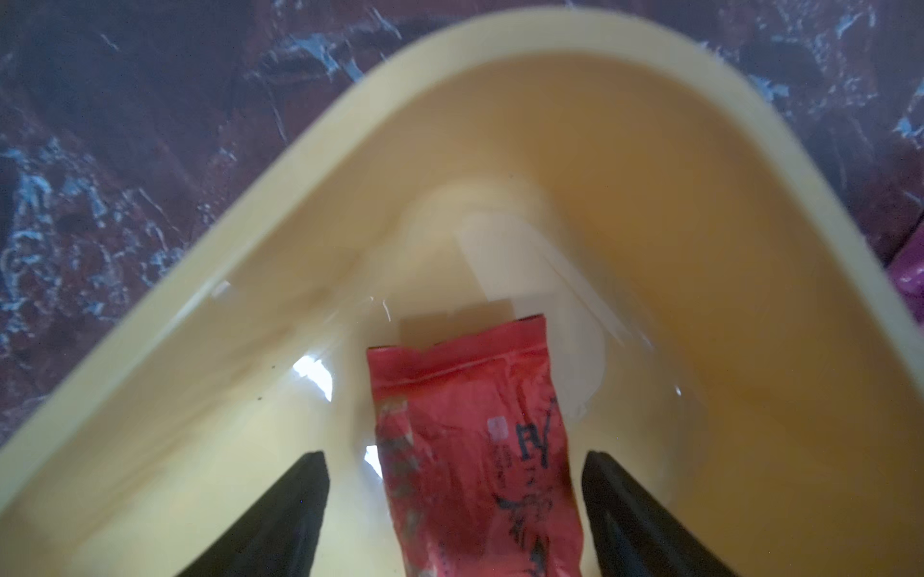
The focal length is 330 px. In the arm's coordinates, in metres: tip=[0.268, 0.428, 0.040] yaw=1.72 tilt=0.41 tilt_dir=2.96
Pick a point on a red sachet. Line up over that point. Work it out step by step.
Red sachet: at (469, 427)
Going straight down, the gripper lands at: (455, 468)
Gap right in the image ≈ 0.003 m
Gap up in the image ≈ 0.015 m
Image right, in the arm's axes = (cos(yaw), sin(yaw)) = (cos(1.72), sin(1.72)) = (-0.149, 0.989)
Image up, in the arm's axes = (-sin(yaw), cos(yaw)) = (-0.989, -0.149)
Move = gap right · image right + gap up · image up = 0.003 · (-0.149, 0.989) + 0.015 · (-0.989, -0.149) = (-0.015, 0.001) m
Target = tip + move = (0.268, 0.428) + (-0.015, 0.001) = (0.253, 0.429) m
Length of the move = √((-0.015)² + 0.001²) = 0.015 m
Already lined up (within 0.02 m)? 0.015 < 0.02, so yes
